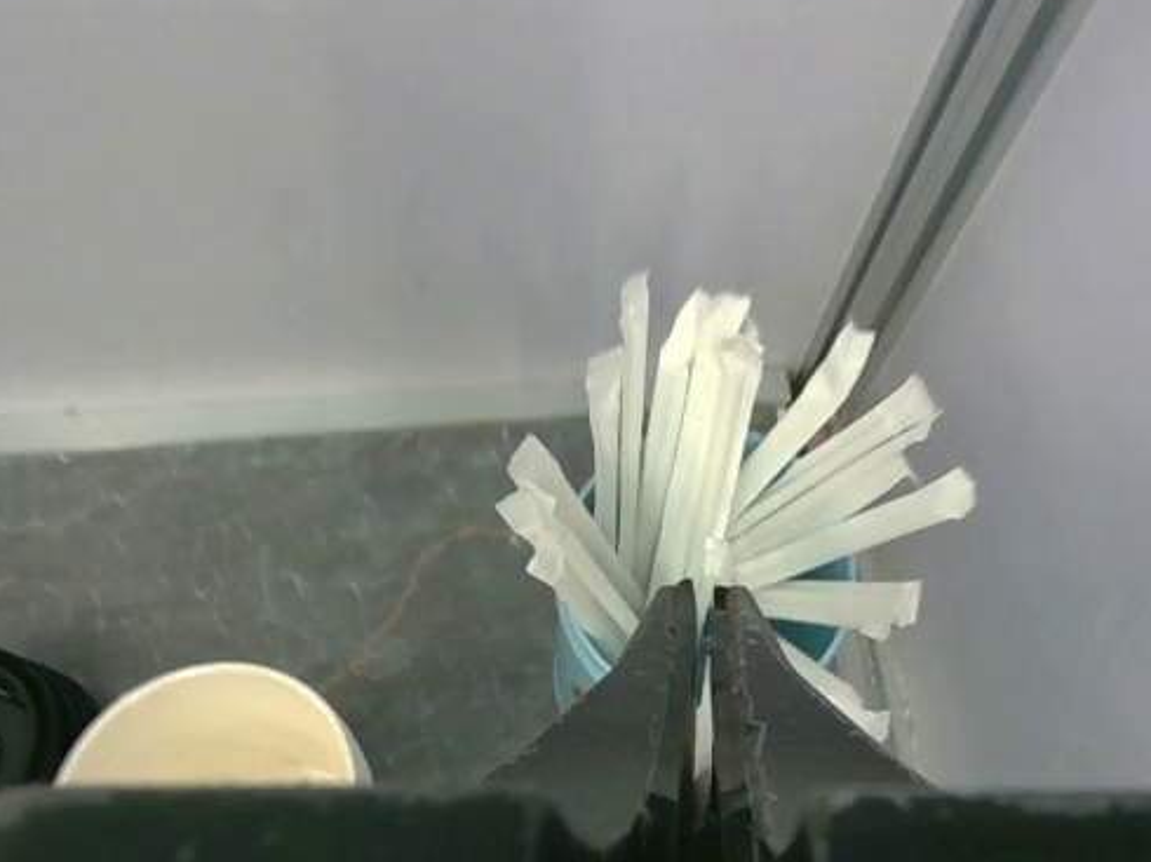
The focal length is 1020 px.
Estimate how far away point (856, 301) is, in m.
0.51
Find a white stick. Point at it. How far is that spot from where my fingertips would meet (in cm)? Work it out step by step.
Where the fingertips would meet: at (705, 606), depth ≈ 15.0 cm
White stick: at (820, 395), depth ≈ 34.7 cm
Ahead = object depth − fingertip depth = 34.7 − 15.0 = 19.7 cm
Right of the fingertips ≈ 3.7 cm
Down from the fingertips ≈ -5.0 cm
Total distance = √(ahead² + right² + down²) = √(19.7² + 3.7² + (-5.0)²) = 20.7 cm
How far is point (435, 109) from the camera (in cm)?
37.3
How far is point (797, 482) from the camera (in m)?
0.35
